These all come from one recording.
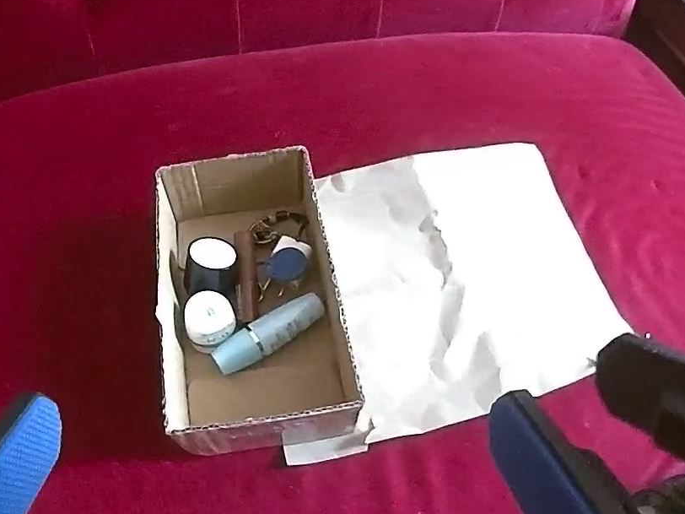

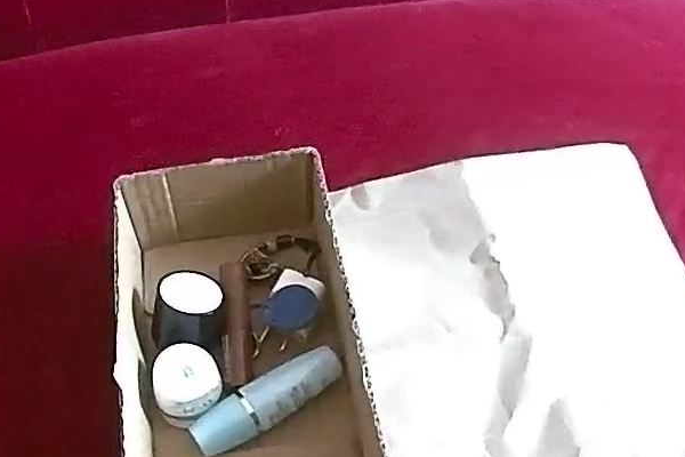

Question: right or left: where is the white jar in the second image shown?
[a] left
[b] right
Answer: [a]

